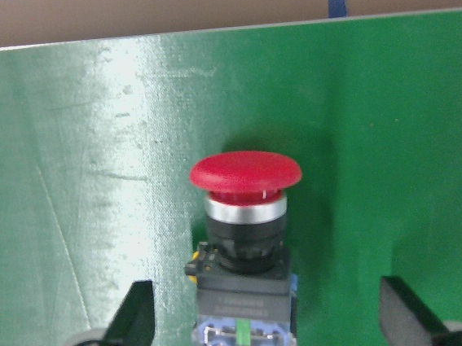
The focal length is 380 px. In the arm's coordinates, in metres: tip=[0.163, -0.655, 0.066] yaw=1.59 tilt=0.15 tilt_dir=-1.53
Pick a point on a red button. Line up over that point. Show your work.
Red button: at (243, 177)
Where the gripper would land: (264, 286)
Offset right in the picture: about -0.004 m
Offset up in the picture: about 0.051 m
Picture right, in the arm's axes = (cos(yaw), sin(yaw)) = (cos(1.59), sin(1.59)) = (-0.019, 1.000)
Picture up, in the arm's axes = (-sin(yaw), cos(yaw)) = (-1.000, -0.019)
Move = offset right * picture right + offset up * picture up = -0.004 * (-0.019, 1.000) + 0.051 * (-1.000, -0.019) = (-0.051, -0.005) m
New position = tip + move = (0.163, -0.655) + (-0.051, -0.005) = (0.112, -0.660) m
Length of the move = sqrt((-0.051)^2 + (-0.005)^2) = 0.051 m
Lined up before the move (within 0.02 m)? 0.051 >= 0.02, so no
